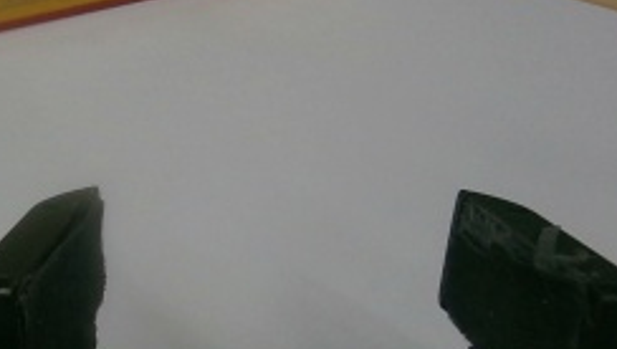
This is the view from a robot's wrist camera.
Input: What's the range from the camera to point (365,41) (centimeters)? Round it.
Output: approximately 34 cm
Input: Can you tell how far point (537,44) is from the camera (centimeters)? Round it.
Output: approximately 36 cm
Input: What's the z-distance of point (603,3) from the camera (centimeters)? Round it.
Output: approximately 45 cm
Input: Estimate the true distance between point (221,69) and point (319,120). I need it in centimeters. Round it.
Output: approximately 6 cm
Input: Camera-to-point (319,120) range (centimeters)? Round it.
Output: approximately 28 cm
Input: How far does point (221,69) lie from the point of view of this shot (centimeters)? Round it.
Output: approximately 30 cm
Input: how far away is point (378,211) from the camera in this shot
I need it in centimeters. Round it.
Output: approximately 24 cm
